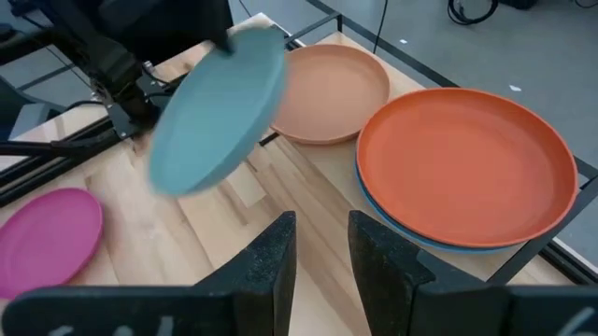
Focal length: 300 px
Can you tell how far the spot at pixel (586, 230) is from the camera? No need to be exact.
About 130 centimetres.
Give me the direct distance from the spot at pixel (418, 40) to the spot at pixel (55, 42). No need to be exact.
That's roughly 206 centimetres.
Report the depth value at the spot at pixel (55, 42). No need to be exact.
Roughly 84 centimetres from the viewpoint.
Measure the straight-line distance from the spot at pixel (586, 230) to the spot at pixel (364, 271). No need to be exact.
Looks like 174 centimetres.
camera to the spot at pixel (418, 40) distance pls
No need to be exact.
It's about 212 centimetres away.
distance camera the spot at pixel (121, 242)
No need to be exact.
Approximately 51 centimetres.
